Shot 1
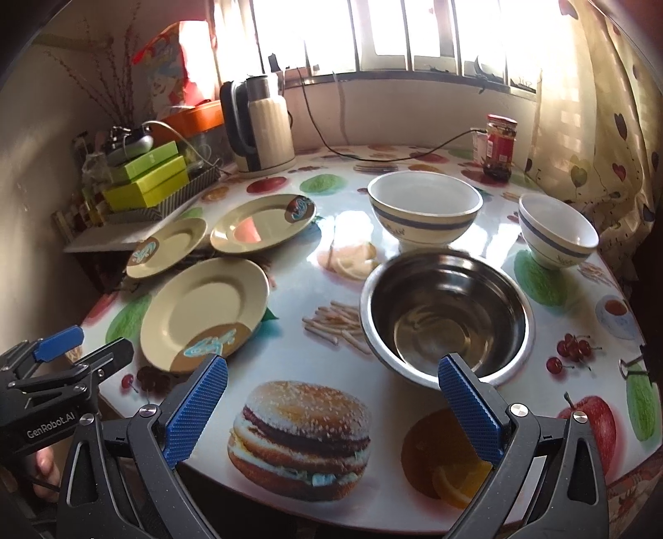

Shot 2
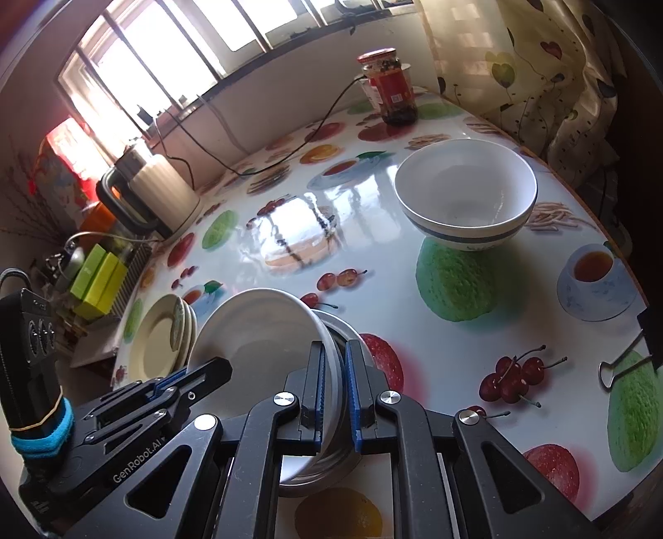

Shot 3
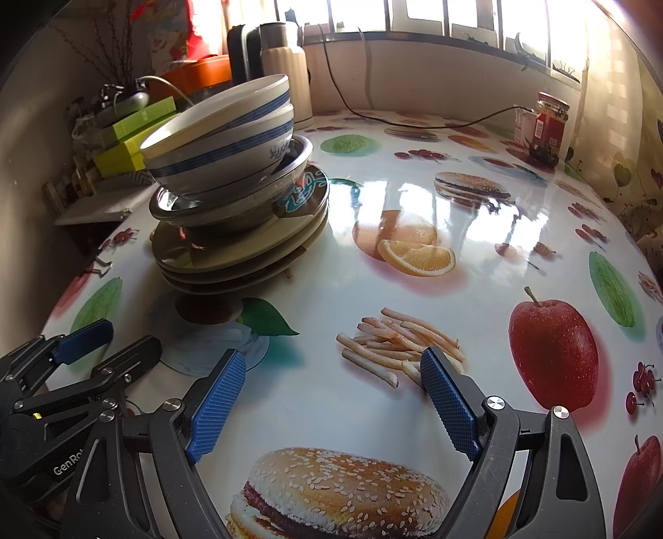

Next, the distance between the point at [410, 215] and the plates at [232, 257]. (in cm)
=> 14 cm
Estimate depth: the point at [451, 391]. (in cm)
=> 8 cm
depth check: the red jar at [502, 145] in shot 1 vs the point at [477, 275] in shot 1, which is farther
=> The red jar at [502, 145] in shot 1
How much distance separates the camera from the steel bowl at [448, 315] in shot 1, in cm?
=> 19 cm
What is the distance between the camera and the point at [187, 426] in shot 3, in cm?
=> 6 cm
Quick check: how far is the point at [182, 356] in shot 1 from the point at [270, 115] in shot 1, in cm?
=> 49 cm
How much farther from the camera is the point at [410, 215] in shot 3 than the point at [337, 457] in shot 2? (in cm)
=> 9 cm
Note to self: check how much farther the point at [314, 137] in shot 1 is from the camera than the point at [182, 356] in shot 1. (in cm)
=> 47 cm
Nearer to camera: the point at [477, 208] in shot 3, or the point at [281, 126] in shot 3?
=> The point at [281, 126] in shot 3
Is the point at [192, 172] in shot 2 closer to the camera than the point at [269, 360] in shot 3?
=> Nope
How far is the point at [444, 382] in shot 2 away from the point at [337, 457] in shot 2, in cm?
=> 8 cm
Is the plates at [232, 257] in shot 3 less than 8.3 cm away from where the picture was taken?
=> Nope
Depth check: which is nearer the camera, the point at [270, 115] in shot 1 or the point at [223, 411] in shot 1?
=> The point at [223, 411] in shot 1
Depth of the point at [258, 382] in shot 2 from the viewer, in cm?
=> 16 cm
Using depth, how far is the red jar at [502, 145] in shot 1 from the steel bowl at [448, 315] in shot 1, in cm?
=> 41 cm
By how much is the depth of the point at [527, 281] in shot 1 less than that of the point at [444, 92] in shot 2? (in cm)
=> 18 cm
